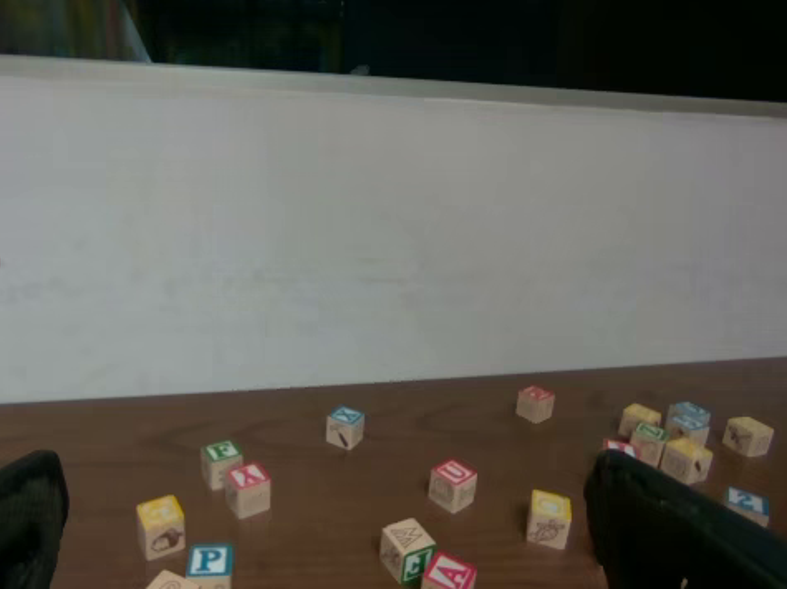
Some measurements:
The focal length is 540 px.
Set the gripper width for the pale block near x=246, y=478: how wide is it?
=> Around 3.8 centimetres, I'd say.
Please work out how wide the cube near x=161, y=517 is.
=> roughly 3.2 centimetres
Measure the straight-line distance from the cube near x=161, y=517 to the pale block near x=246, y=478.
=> 7.7 centimetres
